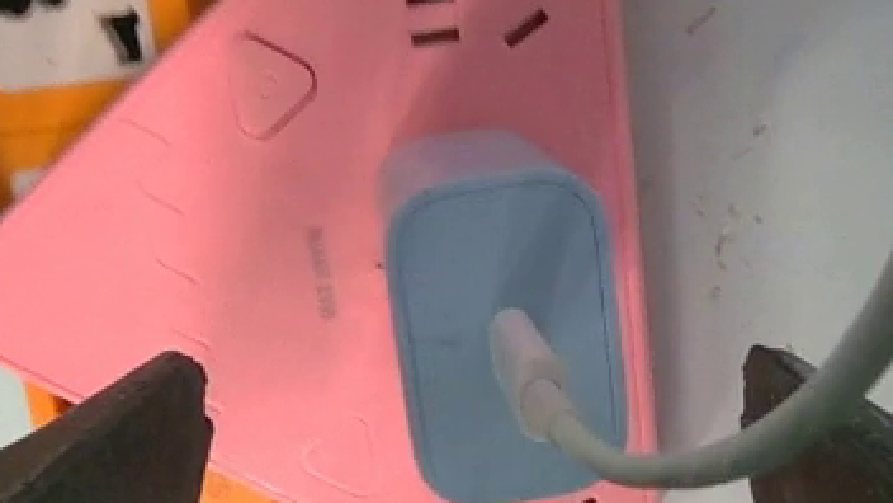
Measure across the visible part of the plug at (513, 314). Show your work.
Physical size ≈ 2.7 cm
Edges: (396, 331), (617, 300)
Size in the image = √((617 − 396)² + (331 − 300)²) = 223 px
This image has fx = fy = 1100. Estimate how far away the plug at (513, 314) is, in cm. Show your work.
Distance = focal length × physical size ÷ size in the image = 1100 × 2.7 ÷ 223 = 13.3 cm
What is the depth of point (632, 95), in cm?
19.9
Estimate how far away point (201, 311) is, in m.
0.18
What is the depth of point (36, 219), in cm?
17.7
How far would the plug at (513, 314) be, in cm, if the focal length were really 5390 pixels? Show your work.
Distance = focal length × physical size ÷ size in the image = 5390 × 2.7 ÷ 223 = 65.3 cm
